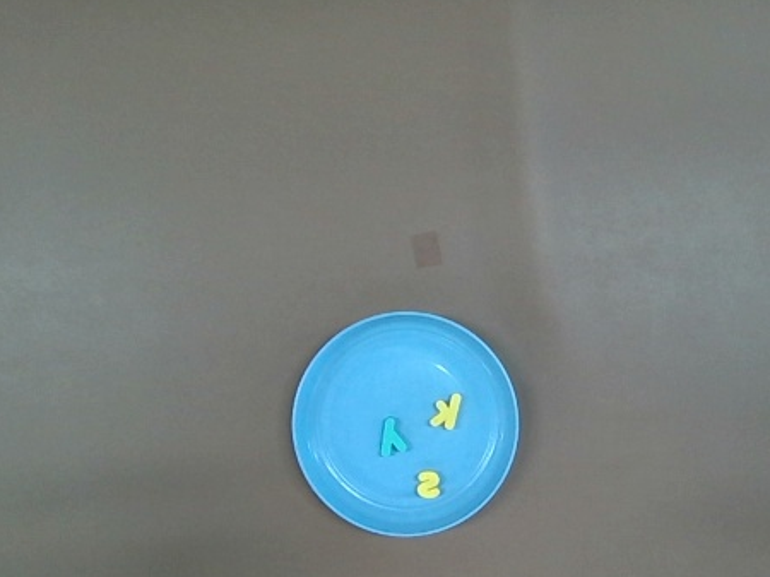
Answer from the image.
For the blue plate near (402, 476), the width is 19.7 cm.
The z-distance from the camera to the blue plate near (402, 476) is 60.3 cm.
